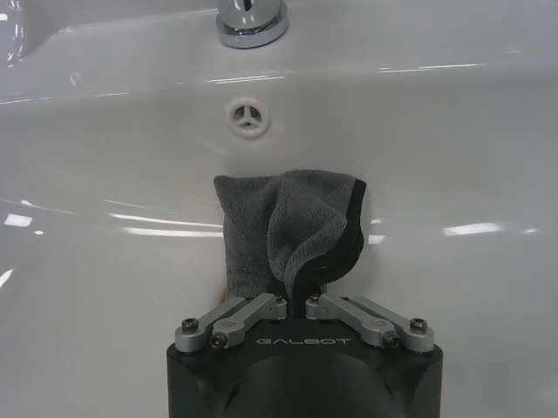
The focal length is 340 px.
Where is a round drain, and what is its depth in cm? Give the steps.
Pixel: (248, 119)
Opposite edges: (227, 117), (269, 117)
Size in the image = 269 - 227 = 42 px
Real size ≈ 2.7 cm
Distance = focal length · real size / size in the image = 340 · 2.7 / 42 = 21.9 cm
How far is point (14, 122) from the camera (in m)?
0.231
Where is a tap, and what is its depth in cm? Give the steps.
Pixel: (248, 23)
Opposite edges: (217, 24), (288, 24)
Size in the image = 288 - 217 = 71 px
Real size ≈ 4.5 cm
Distance = focal length · real size / size in the image = 340 · 4.5 / 71 = 21.5 cm
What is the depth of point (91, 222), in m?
0.263
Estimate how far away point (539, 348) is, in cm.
19.2
